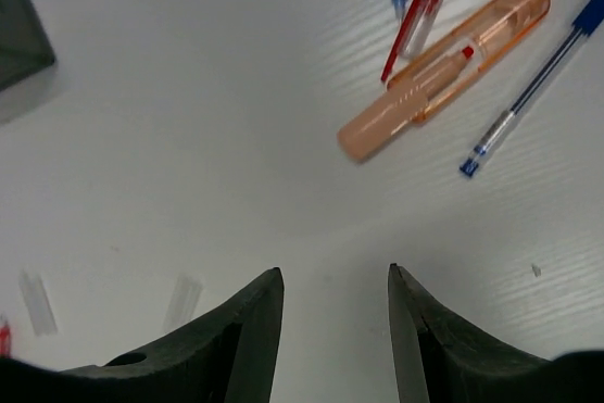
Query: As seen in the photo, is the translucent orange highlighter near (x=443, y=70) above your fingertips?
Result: yes
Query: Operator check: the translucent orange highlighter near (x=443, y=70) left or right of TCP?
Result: right
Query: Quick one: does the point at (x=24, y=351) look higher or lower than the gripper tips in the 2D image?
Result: lower
